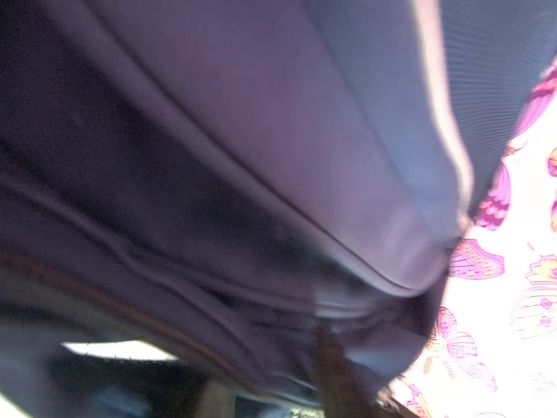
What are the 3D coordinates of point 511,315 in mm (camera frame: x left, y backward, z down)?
(-493, -512, 211)

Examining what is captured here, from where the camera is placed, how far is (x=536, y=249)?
19.34 inches

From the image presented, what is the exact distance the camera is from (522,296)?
50.3 centimetres

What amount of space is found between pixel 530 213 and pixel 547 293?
15.0 centimetres

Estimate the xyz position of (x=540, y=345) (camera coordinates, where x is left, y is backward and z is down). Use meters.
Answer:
(-0.525, -0.487, 0.253)

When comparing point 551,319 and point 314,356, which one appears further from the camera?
point 551,319

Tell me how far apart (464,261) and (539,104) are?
33.9 cm

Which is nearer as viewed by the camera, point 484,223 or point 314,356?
point 314,356

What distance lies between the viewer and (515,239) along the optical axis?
51.0cm

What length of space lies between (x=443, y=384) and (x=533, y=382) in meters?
0.161

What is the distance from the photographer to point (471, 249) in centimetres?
55.3

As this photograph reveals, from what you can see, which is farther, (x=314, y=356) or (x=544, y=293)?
(x=544, y=293)

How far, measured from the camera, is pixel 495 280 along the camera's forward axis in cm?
52.9

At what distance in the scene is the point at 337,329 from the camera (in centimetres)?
10.5

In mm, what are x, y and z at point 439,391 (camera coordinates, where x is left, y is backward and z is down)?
(-390, -585, 412)

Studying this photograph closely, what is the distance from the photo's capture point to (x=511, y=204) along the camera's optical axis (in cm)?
51.5

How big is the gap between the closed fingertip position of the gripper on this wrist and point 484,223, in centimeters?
64.7

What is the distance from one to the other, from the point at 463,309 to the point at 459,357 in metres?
0.106

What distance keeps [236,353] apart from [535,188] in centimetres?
69.0

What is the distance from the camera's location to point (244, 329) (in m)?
0.081

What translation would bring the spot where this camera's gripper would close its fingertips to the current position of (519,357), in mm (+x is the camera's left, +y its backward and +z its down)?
(-503, -409, 239)

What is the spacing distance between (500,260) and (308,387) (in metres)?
0.645

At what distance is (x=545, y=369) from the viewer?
48.3cm
